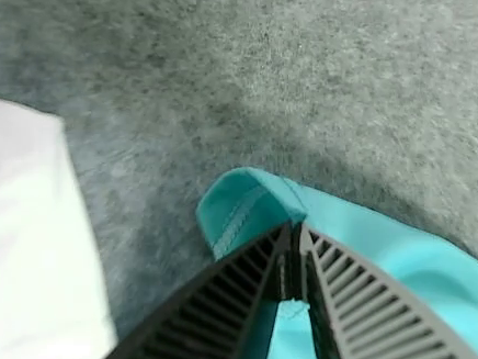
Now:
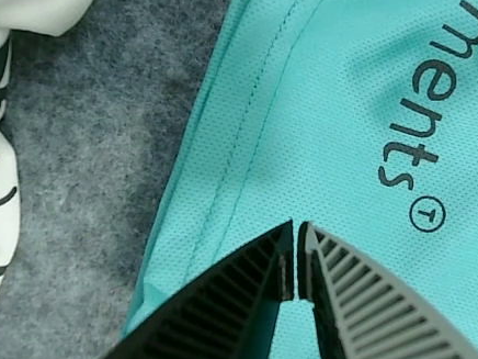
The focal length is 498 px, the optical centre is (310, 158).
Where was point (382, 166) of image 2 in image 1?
out of view
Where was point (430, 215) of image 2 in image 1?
out of view
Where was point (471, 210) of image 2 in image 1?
out of view
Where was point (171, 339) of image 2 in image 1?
on the gripper
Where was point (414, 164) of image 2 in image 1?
out of view
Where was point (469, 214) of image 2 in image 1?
out of view
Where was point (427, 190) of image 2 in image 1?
out of view
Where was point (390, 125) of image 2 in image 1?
out of view
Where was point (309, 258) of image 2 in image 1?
on the gripper
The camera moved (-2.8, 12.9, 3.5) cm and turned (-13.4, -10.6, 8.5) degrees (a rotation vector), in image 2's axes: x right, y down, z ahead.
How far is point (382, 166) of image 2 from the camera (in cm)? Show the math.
In image 1: out of view, so can't triangulate
Depth ≈ 15.1 cm
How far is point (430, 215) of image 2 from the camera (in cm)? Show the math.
In image 1: out of view, so can't triangulate
Depth ≈ 15.4 cm
